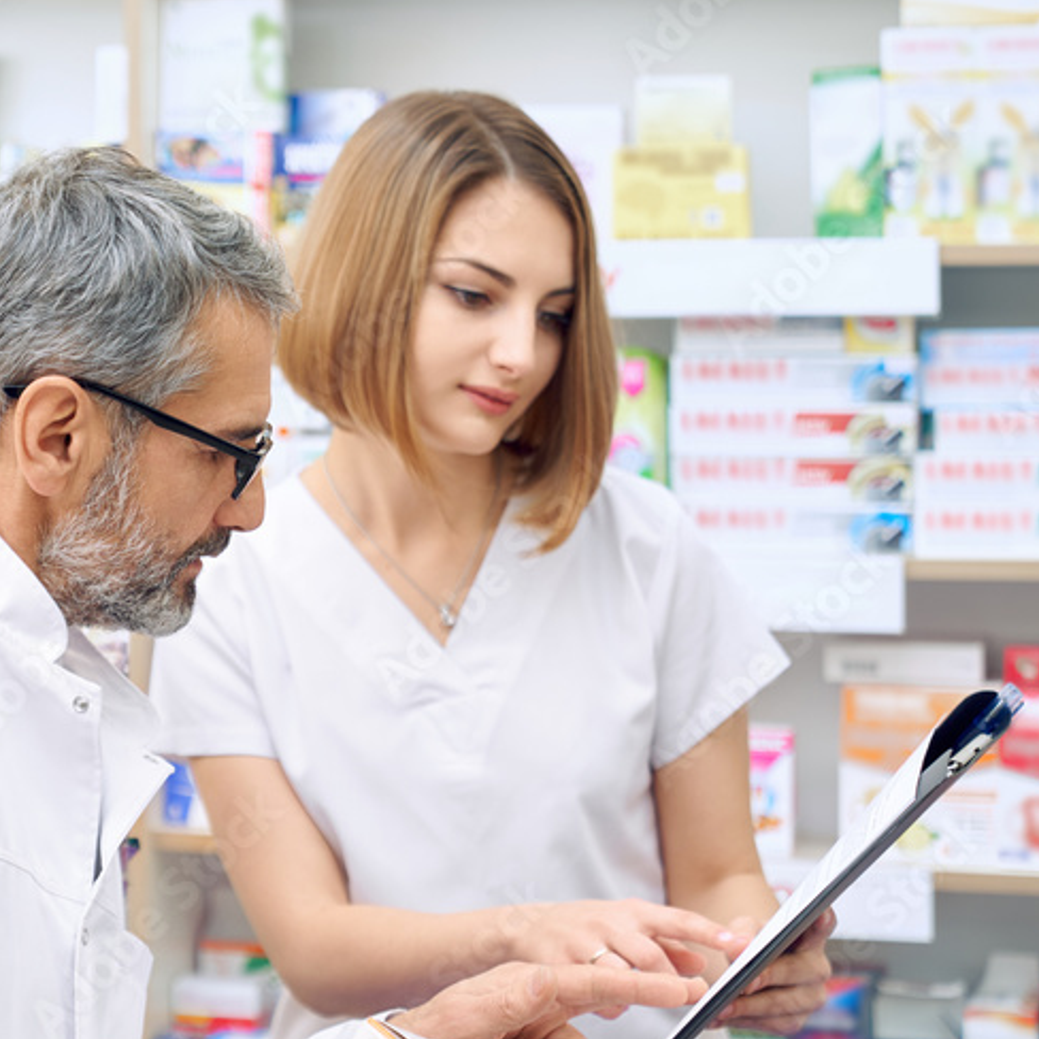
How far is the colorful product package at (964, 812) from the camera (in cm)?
293.0
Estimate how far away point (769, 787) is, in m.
2.967
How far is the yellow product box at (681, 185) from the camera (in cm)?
292.0
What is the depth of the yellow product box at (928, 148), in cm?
283.6
